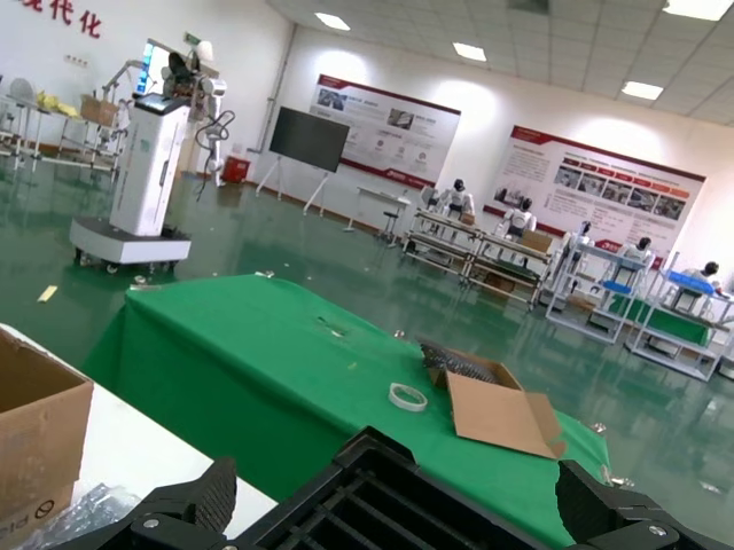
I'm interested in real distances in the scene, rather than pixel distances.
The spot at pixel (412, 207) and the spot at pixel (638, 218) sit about 132.3 in from each other.
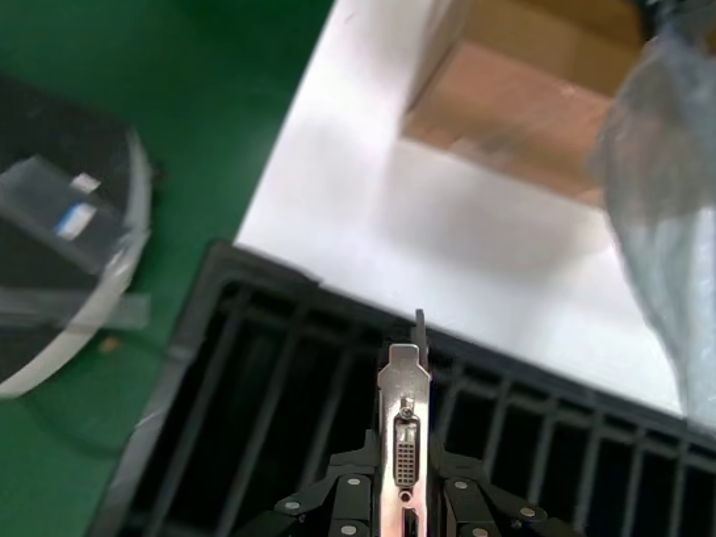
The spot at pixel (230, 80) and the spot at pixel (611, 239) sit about 39.9 in from each other.
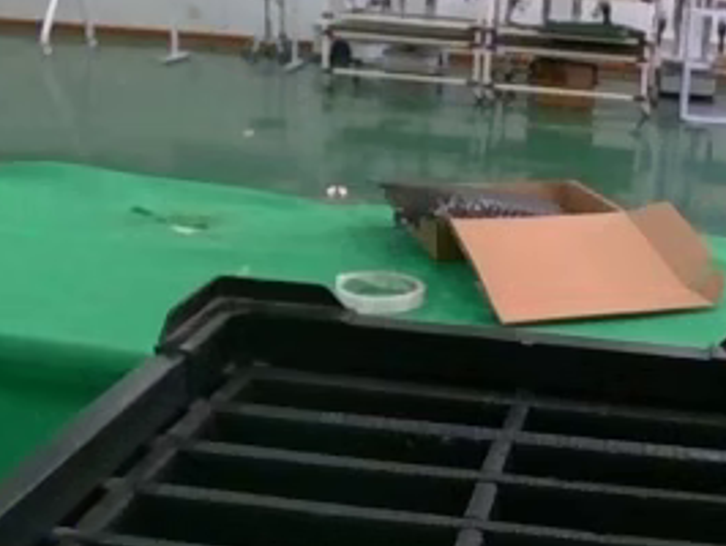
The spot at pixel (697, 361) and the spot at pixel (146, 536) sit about 10.3 in from each other.
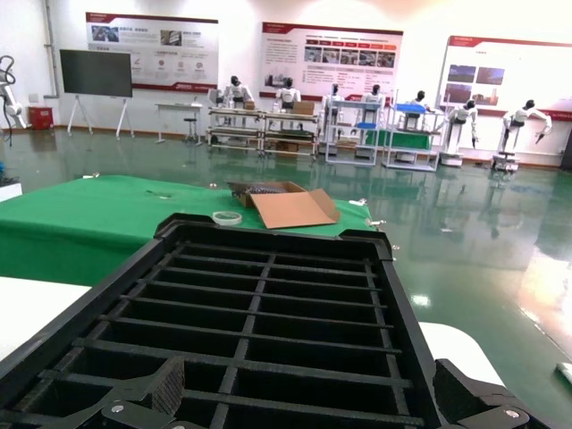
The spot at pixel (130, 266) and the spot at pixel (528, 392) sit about 76.4 in from each other.
